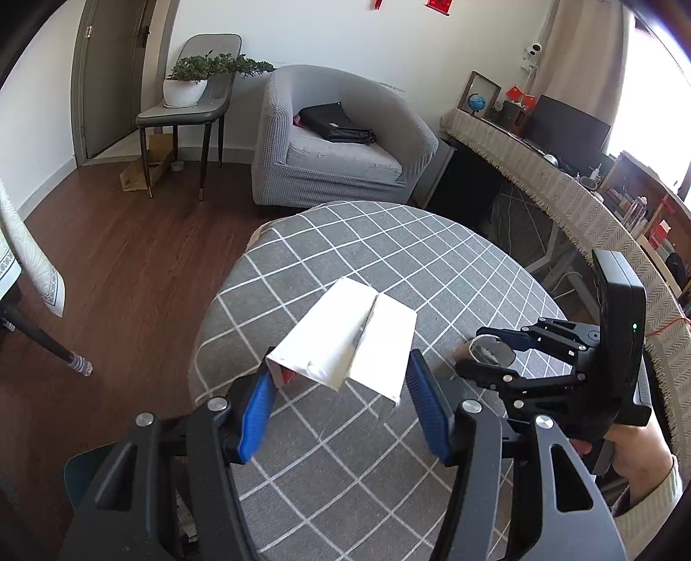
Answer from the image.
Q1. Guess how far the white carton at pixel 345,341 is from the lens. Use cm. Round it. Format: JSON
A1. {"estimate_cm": 11}

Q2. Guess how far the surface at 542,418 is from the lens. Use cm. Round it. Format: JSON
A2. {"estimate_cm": 6}

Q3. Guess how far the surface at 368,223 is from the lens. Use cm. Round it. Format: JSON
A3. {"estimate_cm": 31}

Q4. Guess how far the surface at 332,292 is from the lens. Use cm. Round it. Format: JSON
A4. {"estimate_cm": 14}

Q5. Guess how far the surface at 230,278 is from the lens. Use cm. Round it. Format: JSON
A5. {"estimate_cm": 20}

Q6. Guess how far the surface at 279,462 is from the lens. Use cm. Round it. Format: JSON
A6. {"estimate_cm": 12}

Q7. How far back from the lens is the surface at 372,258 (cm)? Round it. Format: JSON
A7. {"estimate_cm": 27}

